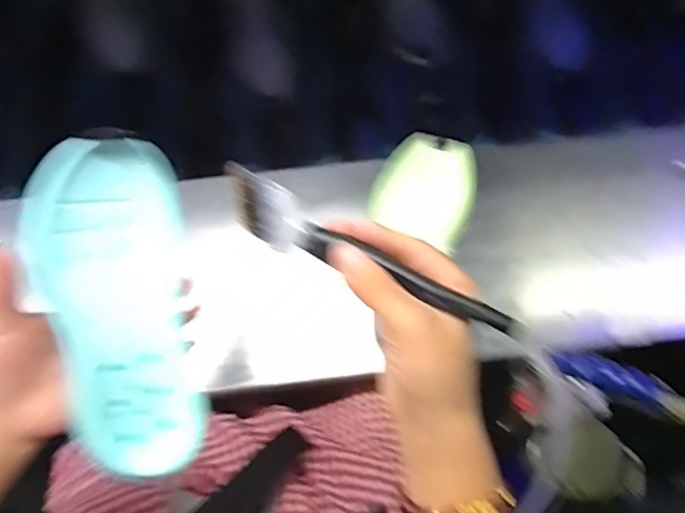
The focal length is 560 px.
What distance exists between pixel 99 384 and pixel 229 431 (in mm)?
247

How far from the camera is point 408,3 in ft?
2.30

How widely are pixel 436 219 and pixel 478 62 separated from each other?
13.06 inches

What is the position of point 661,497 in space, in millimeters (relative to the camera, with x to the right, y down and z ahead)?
(580, 438, 1022)

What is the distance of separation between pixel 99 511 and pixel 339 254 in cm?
34.0

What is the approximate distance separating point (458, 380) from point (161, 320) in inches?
8.32

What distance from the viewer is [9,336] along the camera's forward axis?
333 mm

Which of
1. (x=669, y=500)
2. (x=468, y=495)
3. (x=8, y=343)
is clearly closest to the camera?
(x=468, y=495)

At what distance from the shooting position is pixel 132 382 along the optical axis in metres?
0.35

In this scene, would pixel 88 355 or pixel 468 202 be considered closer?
pixel 88 355

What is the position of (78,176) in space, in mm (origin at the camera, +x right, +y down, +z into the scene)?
(-160, -49, 341)

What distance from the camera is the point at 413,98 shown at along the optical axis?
816mm

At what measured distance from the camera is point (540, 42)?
2.541ft

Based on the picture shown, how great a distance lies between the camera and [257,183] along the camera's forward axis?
12.00 inches

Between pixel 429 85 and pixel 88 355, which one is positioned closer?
pixel 88 355

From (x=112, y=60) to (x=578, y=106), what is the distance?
633mm

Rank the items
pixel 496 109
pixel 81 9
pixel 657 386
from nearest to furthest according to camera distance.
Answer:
pixel 657 386
pixel 81 9
pixel 496 109

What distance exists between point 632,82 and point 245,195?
63.1 centimetres

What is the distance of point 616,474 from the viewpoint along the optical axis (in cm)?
55.9

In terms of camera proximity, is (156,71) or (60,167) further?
(156,71)

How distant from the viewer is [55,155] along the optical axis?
0.34m

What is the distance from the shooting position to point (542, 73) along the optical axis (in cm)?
76.8

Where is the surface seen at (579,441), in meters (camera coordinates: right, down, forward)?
(0.238, 0.186, 0.566)
